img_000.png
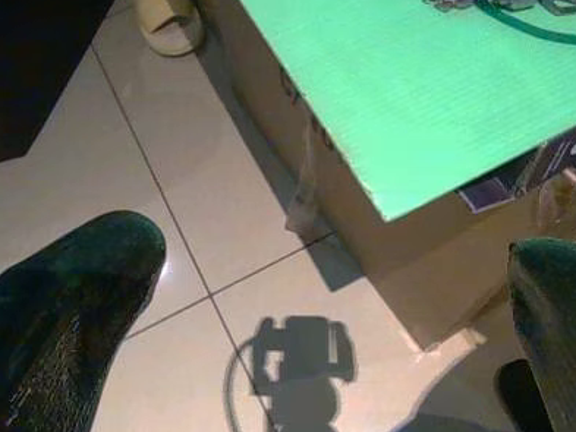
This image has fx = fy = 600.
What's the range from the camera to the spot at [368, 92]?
~27.0 cm
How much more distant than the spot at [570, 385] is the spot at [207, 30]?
~88.4 cm
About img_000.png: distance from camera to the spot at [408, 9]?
~28.7 cm
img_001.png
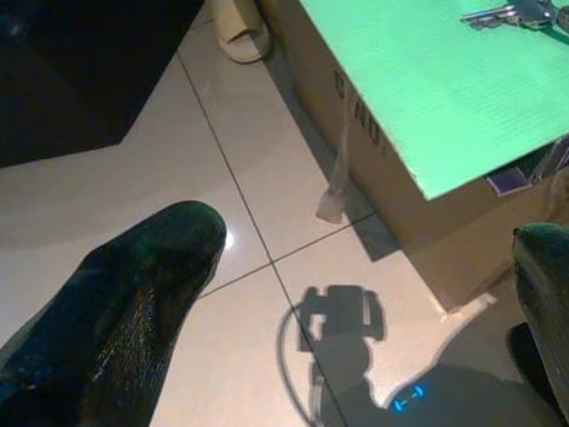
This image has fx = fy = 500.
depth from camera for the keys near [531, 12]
~27.2 cm
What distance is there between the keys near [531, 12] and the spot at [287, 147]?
~63.8 cm
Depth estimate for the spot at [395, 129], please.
~26.3 cm
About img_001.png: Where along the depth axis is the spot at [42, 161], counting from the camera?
~94.6 cm
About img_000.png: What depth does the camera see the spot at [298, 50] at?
~28.0 cm
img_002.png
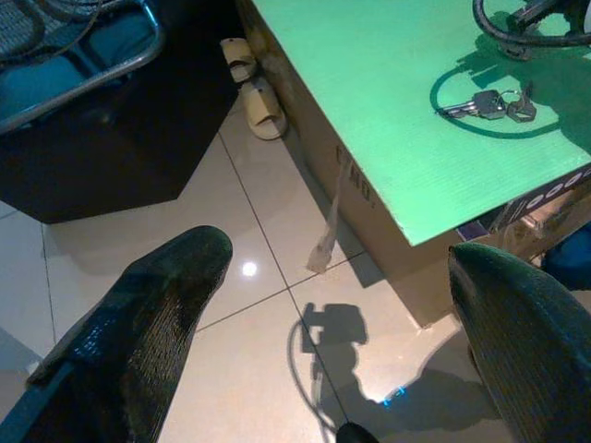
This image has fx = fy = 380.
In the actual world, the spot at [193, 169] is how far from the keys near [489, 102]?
~79.9 cm
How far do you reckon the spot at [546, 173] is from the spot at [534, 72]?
~9.7 cm
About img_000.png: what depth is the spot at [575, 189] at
~31.3 cm
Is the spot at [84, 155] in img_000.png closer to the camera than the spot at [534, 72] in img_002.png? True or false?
false
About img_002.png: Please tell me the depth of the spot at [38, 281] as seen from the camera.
~89.8 cm
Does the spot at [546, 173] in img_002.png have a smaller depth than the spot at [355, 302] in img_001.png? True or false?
true
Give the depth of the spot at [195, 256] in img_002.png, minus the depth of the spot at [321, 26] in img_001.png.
-20.7 cm
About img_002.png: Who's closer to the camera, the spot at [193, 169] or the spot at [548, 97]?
the spot at [548, 97]
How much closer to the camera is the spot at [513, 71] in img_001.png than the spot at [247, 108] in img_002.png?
71.2 cm
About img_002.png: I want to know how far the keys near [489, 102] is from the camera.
~29.0 cm
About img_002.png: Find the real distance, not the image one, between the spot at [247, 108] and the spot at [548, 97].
~79.5 cm
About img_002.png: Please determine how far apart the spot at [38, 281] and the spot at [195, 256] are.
~102.8 cm
